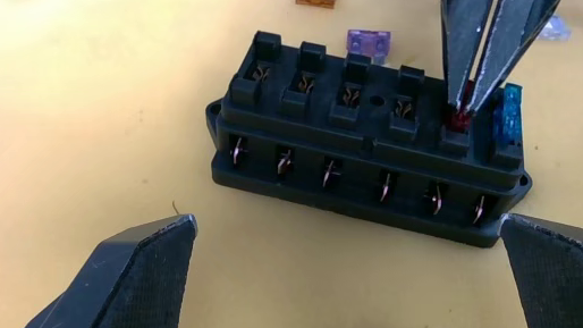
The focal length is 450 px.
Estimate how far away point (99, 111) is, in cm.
16.7
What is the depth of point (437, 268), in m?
0.136
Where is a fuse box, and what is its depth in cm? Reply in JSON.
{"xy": [370, 144], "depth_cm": 13.4}
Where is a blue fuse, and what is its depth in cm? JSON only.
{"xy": [506, 112], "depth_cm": 13.3}
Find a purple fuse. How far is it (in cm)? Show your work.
Pixel: (370, 40)
Edges: (346, 45), (389, 48)
Apparent size = sqrt((389 - 346)^2 + (48 - 45)^2) = 43 px
True size: about 1.8 cm
Distance from the camera = focal length * true size / apparent size = 450 * 1.8 / 43 = 18.8 cm
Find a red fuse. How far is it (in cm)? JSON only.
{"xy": [461, 117], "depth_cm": 12.8}
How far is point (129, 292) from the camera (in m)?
0.067
